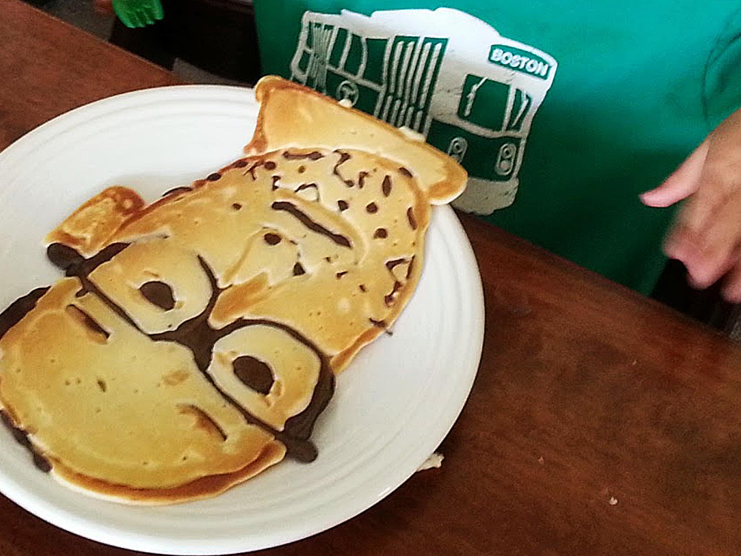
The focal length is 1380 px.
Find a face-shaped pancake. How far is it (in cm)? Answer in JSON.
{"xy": [218, 304], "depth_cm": 62.1}
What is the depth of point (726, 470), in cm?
60.6
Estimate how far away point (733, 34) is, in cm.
80.6
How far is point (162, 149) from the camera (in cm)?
69.2
